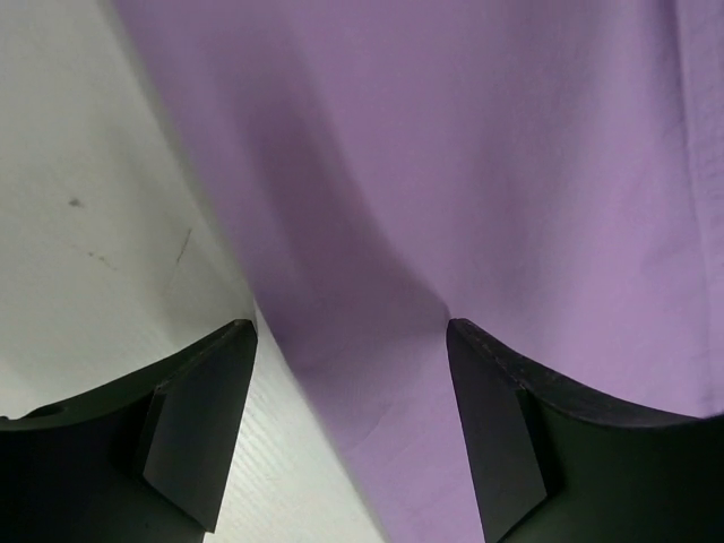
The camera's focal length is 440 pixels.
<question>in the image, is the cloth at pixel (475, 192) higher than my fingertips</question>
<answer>yes</answer>
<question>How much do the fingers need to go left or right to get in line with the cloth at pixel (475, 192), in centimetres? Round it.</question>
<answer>right 4 centimetres</answer>
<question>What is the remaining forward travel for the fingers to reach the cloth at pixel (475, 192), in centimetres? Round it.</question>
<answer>roughly 3 centimetres</answer>
